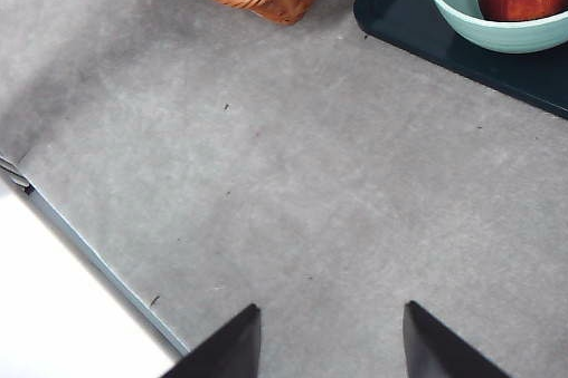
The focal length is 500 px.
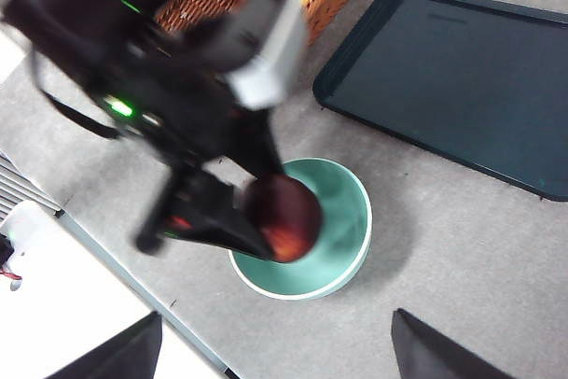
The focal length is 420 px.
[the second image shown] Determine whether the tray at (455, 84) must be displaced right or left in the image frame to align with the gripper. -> Left.
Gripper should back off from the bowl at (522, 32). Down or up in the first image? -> Down.
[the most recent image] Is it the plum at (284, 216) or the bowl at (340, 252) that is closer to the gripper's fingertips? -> The plum.
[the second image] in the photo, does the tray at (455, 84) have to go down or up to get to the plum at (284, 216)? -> Down.
